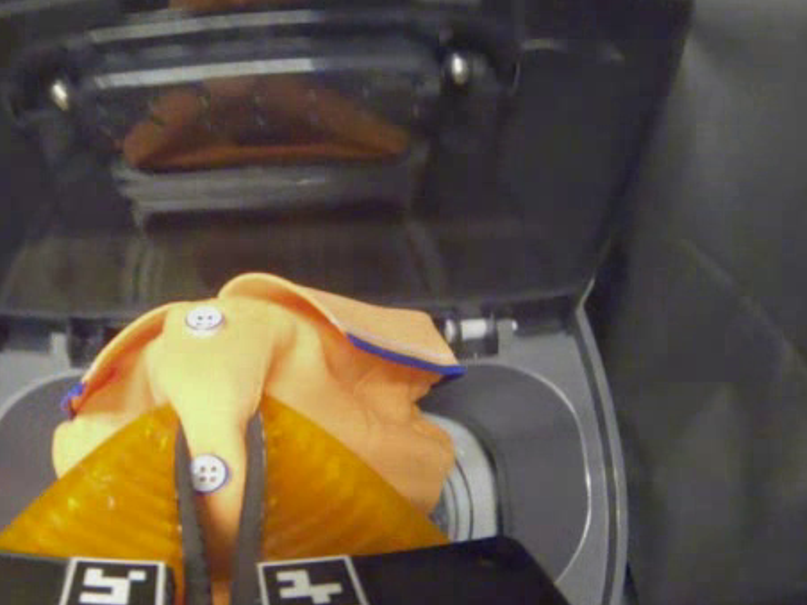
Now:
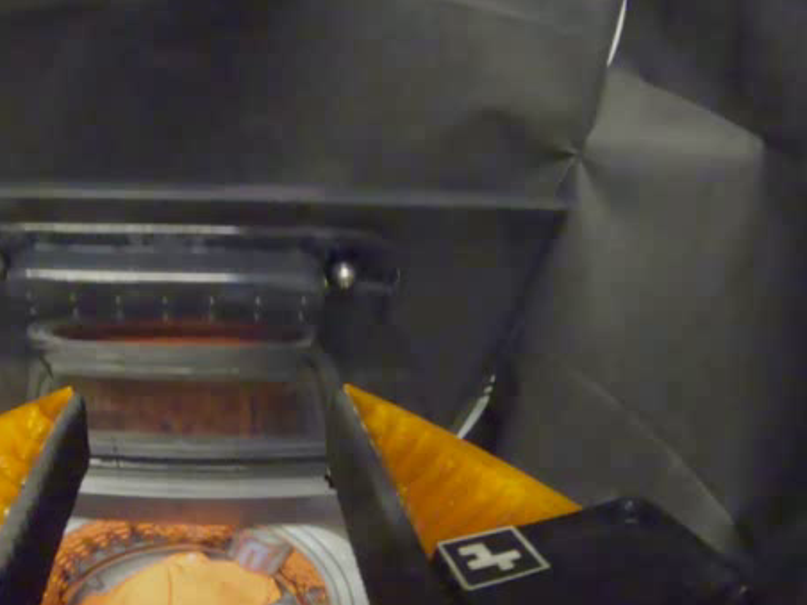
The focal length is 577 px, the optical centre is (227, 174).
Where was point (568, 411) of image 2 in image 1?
[679, 288]
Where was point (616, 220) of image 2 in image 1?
[720, 76]
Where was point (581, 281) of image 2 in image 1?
[678, 146]
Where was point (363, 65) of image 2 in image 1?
out of view
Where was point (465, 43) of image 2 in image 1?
out of view
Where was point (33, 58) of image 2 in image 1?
out of view
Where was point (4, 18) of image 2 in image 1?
out of view
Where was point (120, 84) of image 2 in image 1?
out of view
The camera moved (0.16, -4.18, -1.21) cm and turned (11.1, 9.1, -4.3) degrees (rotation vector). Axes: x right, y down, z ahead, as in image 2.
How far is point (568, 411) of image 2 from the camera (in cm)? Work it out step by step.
Same point in image 1: (679, 288)
Lens distortion: too large to triangulate
Estimated depth: about 58.1 cm
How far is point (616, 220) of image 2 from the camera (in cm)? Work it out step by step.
Same point in image 1: (720, 76)
Lens distortion: too large to triangulate
Estimated depth: about 53.1 cm
